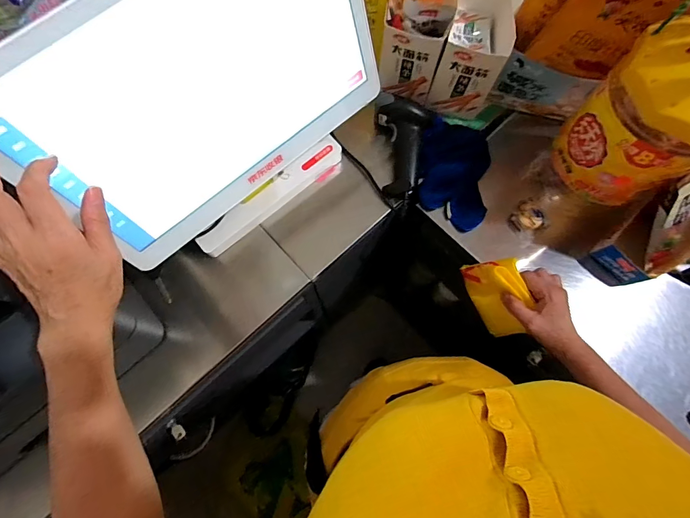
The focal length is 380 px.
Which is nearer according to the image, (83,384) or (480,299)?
(83,384)

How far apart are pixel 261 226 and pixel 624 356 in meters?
0.55

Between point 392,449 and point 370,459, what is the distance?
1.6 cm

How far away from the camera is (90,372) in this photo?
0.30 m

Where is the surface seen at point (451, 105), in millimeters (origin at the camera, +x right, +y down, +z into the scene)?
(168, -242, 594)

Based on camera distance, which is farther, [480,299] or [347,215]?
[347,215]

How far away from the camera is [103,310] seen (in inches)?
12.19

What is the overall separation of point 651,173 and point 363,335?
3.148 ft

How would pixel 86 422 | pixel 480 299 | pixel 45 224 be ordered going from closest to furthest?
1. pixel 45 224
2. pixel 86 422
3. pixel 480 299

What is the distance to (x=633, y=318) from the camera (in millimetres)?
530

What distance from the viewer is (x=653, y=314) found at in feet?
1.73

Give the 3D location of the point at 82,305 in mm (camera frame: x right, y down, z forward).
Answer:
(-206, 36, 296)

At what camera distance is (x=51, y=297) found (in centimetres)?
28.7

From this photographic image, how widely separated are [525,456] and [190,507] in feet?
3.51

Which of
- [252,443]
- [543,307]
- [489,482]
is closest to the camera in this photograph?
[489,482]

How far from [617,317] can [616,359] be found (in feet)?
0.19

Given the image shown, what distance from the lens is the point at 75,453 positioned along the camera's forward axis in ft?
0.96

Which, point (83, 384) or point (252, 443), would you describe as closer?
point (83, 384)

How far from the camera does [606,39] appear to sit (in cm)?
44.3

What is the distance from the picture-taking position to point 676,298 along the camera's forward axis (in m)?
0.54

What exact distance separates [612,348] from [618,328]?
0.03 m

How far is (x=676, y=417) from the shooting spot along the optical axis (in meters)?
0.51

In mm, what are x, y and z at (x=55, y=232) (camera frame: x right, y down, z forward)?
(-208, -19, 272)
